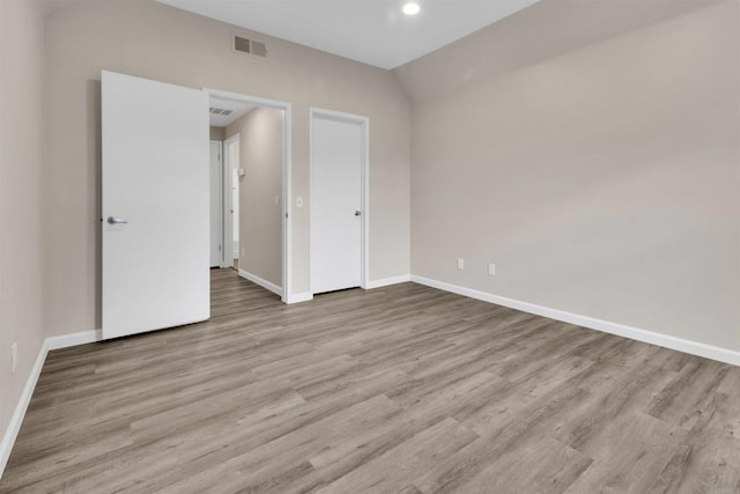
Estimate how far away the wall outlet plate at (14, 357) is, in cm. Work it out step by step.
Endpoints: (14, 342), (14, 372)
Real span ≈ 14.2 cm
Apparent span = 372 − 342 = 30 px
Focal length ≈ 380 px
Distance = focal length × real span ÷ apparent span = 380 × 14.2 ÷ 30 = 179.9 cm
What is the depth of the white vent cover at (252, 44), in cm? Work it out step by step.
Endpoints: (233, 42), (266, 50)
Real span ≈ 33.2 cm
Apparent span = √((266 − 233)² + (50 − 42)²) = 34 px
Distance = focal length × real span ÷ apparent span = 380 × 33.2 ÷ 34 = 371.1 cm
